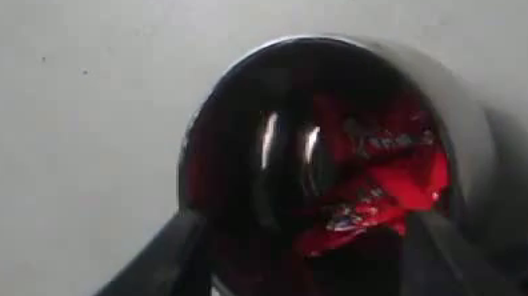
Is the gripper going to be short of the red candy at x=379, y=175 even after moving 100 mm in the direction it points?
no
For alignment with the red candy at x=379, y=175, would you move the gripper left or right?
right
